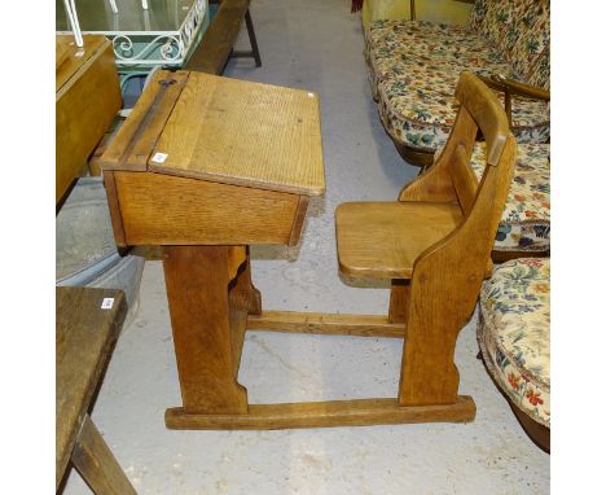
Need depth of the sloped desk lid at [224, 134] from the camera. Use cm. Just the number. -> 193
